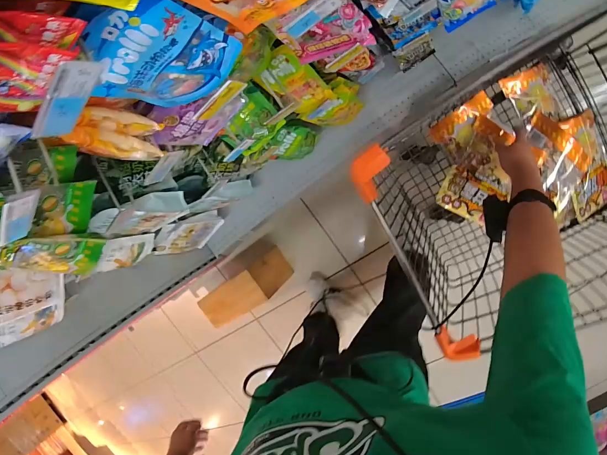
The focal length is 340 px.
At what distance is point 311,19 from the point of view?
0.38 meters

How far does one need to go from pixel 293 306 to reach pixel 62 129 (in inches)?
53.03

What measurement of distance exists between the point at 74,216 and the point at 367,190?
44.0cm

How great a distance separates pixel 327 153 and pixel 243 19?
858 mm

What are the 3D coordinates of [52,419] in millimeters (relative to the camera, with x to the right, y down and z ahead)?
(-3722, 2714, 3409)

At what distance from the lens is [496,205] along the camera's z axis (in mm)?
450

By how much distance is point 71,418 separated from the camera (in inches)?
137.69

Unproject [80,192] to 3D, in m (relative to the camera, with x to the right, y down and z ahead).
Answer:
(-0.309, -0.060, 0.403)

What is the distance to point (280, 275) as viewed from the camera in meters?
1.40

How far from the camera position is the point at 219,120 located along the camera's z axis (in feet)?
2.23

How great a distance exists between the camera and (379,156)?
49.3cm

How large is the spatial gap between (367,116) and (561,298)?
90.2 cm

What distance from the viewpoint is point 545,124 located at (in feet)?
1.99

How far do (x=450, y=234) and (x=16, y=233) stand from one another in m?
0.86

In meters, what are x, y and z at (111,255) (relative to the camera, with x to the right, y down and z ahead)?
(-0.578, 0.070, 0.912)

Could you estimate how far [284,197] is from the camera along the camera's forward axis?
132.9 centimetres

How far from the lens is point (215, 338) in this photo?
172.7 centimetres
